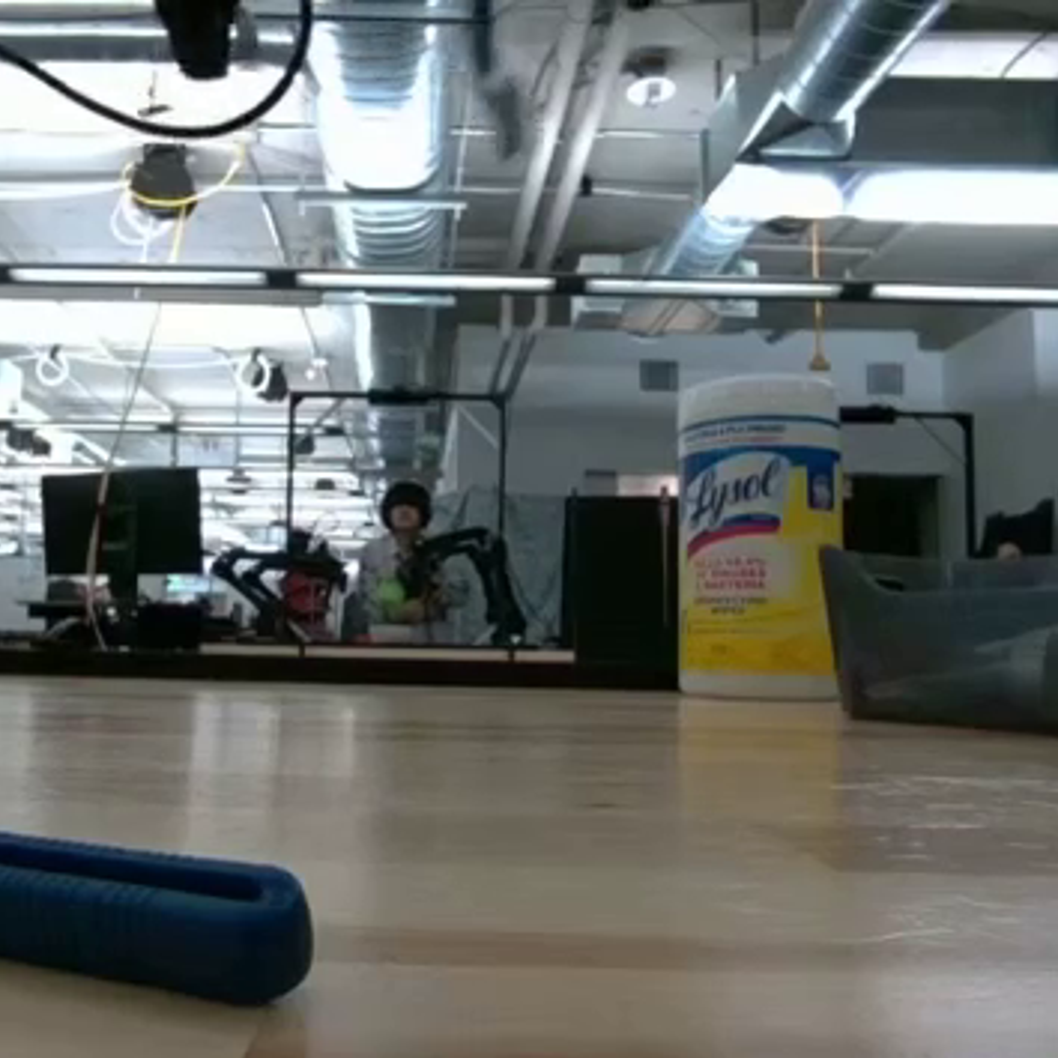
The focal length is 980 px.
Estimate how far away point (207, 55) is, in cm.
39.8
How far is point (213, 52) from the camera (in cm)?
39.7
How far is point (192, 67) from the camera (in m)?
0.403
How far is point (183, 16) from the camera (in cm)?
38.2
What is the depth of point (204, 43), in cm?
39.3
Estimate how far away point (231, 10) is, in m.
0.413
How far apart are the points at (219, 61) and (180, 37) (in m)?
0.018
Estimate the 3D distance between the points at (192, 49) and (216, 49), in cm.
1.0
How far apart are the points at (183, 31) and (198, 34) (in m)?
0.006
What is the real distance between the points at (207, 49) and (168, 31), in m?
0.016
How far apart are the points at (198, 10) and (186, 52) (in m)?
0.020
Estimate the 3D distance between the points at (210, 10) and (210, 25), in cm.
0.6
